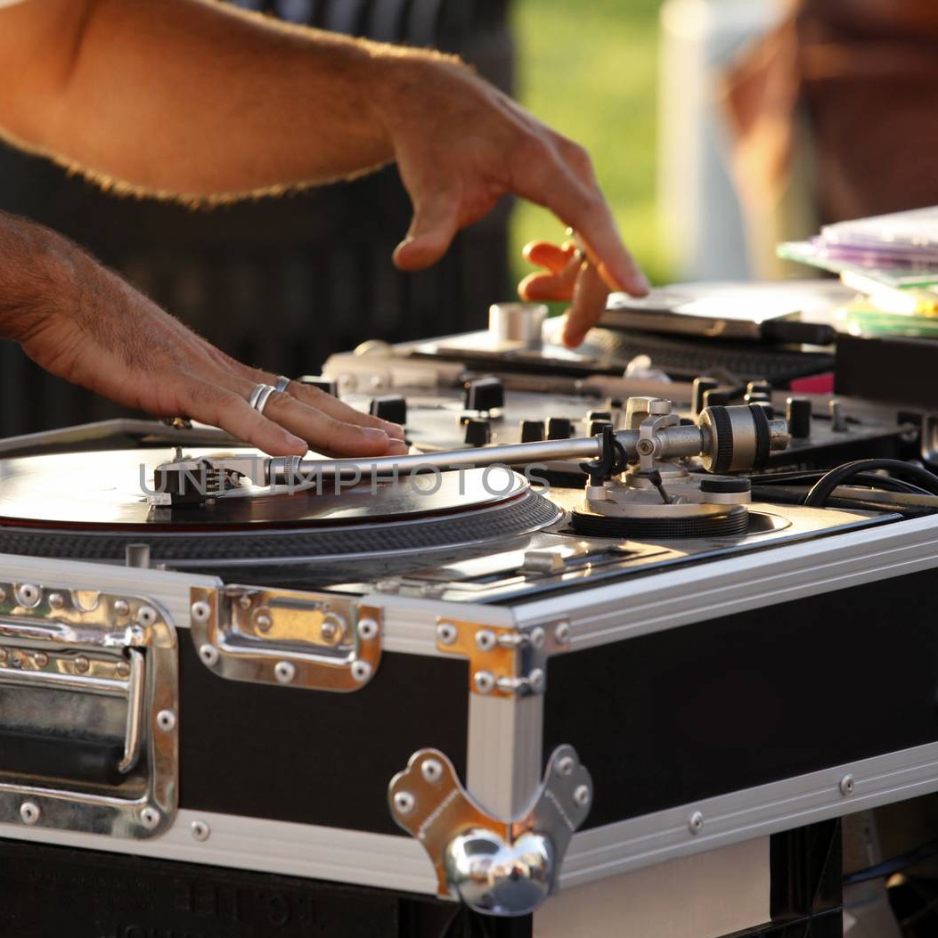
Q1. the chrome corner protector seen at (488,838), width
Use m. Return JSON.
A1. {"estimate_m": 0.08}

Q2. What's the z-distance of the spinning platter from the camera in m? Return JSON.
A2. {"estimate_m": 1.40}

